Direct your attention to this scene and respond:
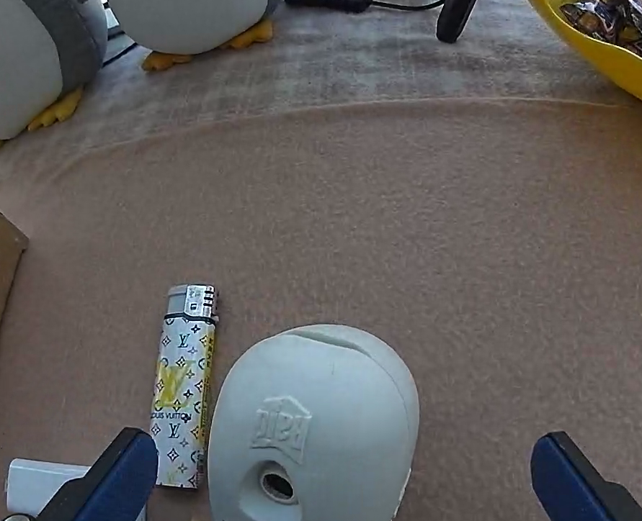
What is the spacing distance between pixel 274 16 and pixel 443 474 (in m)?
0.322

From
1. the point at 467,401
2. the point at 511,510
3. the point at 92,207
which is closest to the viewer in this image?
the point at 511,510

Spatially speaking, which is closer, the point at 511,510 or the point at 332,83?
the point at 511,510

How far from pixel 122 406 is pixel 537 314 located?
170 mm

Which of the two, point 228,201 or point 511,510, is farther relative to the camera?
point 228,201

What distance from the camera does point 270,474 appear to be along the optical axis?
0.097 metres

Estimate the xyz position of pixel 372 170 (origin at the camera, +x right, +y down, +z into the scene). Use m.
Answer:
(0.023, -0.041, 0.200)

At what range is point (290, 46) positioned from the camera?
27.5cm

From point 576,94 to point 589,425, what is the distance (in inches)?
6.93

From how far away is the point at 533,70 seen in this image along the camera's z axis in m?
0.220

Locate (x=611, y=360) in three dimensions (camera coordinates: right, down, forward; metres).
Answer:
(0.106, 0.034, 0.134)

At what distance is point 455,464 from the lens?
130mm

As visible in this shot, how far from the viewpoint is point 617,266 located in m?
0.151

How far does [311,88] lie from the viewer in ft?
0.800

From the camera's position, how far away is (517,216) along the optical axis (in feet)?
0.567

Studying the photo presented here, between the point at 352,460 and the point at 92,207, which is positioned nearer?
the point at 352,460

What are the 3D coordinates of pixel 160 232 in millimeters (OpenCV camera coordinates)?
(-79, -15, 210)

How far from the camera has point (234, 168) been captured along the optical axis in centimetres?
22.0

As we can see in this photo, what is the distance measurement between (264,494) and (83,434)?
0.114 metres

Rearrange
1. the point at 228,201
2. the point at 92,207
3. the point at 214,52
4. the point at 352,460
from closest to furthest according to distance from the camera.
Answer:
the point at 352,460
the point at 228,201
the point at 92,207
the point at 214,52

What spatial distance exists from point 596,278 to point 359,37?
0.681 feet

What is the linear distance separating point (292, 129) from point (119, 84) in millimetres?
182

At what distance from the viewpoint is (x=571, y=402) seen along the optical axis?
0.130 m
